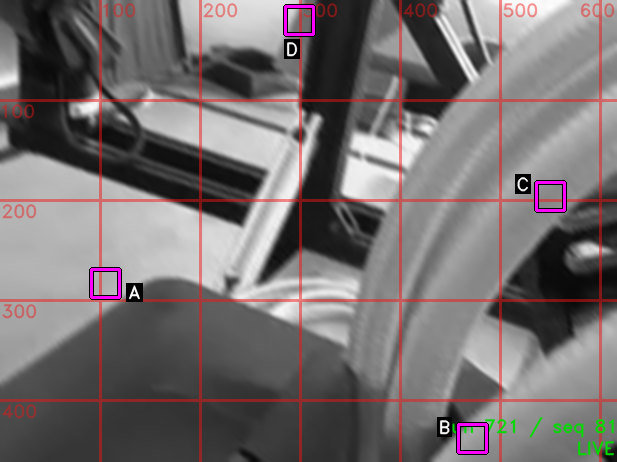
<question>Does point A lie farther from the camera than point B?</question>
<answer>yes</answer>
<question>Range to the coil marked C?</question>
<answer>around 0.082 m</answer>
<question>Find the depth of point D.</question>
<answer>around 3.427 m</answer>
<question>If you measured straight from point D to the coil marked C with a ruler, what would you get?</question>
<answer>around 3.467 m</answer>
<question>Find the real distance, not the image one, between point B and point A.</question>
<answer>around 2.100 m</answer>
